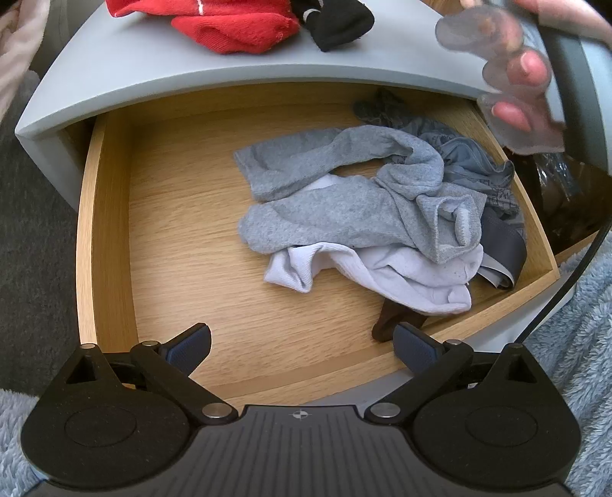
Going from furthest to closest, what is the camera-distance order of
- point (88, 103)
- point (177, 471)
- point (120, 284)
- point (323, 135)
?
point (323, 135)
point (120, 284)
point (88, 103)
point (177, 471)

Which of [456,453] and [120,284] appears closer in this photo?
[456,453]

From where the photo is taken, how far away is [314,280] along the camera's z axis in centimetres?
23.2

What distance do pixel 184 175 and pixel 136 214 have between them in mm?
59

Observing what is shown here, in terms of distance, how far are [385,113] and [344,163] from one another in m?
0.098

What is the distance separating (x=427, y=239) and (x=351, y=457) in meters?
0.190

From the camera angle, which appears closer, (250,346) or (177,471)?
(177,471)

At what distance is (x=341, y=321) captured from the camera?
0.225 metres

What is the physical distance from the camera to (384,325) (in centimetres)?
20.7

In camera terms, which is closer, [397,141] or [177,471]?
[177,471]

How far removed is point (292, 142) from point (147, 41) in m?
0.169

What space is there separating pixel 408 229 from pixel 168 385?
0.654 ft

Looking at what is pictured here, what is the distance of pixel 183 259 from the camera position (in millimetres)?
224

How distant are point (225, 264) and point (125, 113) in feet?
0.673

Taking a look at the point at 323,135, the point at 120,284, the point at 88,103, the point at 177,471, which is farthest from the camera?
the point at 323,135

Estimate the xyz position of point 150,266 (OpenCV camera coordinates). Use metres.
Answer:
(-0.128, 0.009, 0.218)

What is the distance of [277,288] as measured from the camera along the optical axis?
0.745 ft

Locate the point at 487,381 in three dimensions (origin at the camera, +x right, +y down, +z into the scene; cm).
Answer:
(5.3, 3.6, 6.2)

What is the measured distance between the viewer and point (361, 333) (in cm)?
22.3

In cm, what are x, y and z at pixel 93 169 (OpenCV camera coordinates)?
(-16.1, -6.7, 17.0)

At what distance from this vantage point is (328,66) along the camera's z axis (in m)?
0.152

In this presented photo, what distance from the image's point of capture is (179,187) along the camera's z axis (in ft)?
0.804

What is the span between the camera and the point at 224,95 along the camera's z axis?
26.0 centimetres
